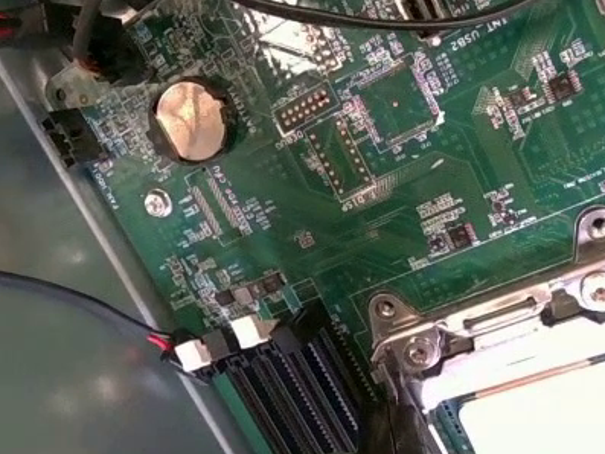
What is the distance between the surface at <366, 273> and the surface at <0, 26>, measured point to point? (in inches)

4.0 inches

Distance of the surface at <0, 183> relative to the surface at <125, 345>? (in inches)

2.1 inches

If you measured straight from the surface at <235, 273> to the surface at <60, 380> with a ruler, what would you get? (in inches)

2.1 inches

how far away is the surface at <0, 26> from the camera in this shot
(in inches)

5.2 inches

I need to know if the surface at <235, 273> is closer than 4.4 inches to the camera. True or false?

false

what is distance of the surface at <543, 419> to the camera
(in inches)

5.7 inches

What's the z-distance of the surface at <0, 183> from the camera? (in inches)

6.2 inches

